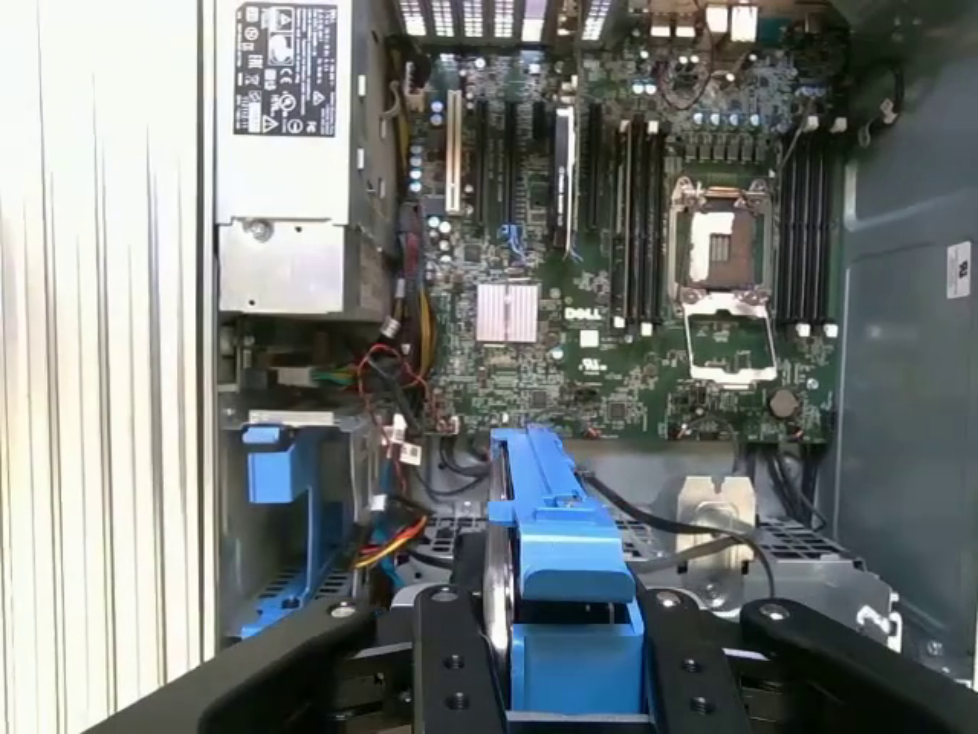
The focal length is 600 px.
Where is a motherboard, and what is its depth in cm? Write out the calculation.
Location: (630, 237)
Opposite edges: (620, 436), (629, 34)
Apparent size = sqrt((629 - 620)**2 + (436 - 34)**2) = 402 px
Physical size ~ 29.5 cm
Distance = focal length * physical size / apparent size = 600 * 29.5 / 402 = 44.0 cm
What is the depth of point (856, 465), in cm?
42.5
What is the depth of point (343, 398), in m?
0.376
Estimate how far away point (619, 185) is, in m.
0.430
